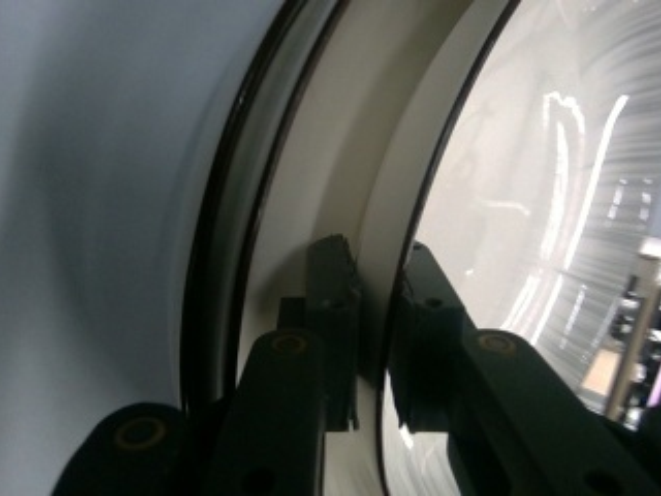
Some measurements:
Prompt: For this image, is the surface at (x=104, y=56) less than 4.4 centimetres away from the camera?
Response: No.

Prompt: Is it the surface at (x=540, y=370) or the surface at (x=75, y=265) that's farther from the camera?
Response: The surface at (x=75, y=265).

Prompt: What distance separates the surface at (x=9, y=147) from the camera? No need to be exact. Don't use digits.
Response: Seven centimetres.

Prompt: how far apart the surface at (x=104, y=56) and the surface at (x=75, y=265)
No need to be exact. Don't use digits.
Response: Four centimetres.

